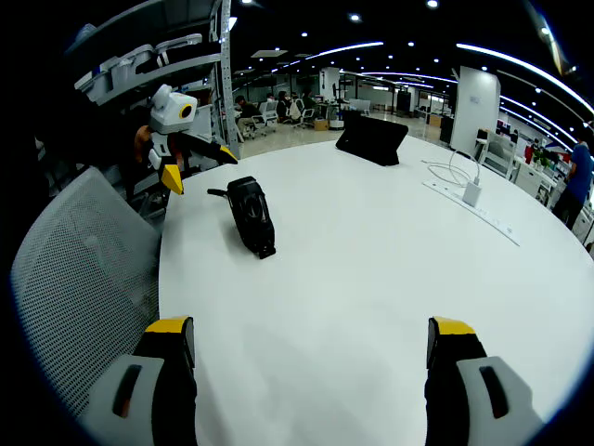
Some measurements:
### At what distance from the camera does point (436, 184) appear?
41.8 centimeters.

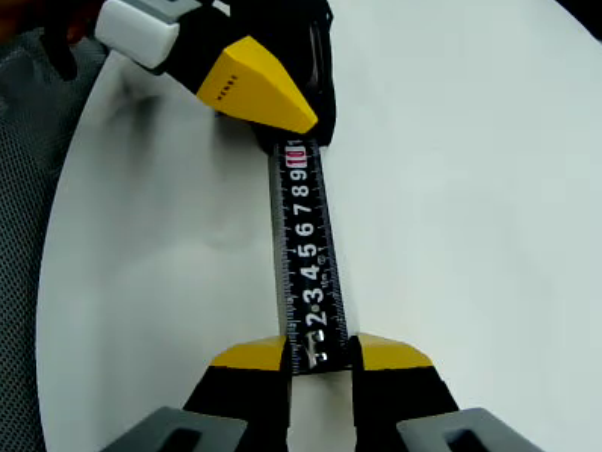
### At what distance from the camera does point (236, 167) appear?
16.9 centimeters.

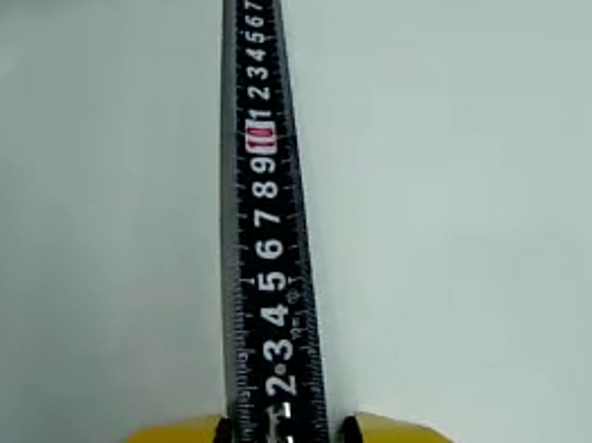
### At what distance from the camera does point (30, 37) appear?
19.7 centimeters.

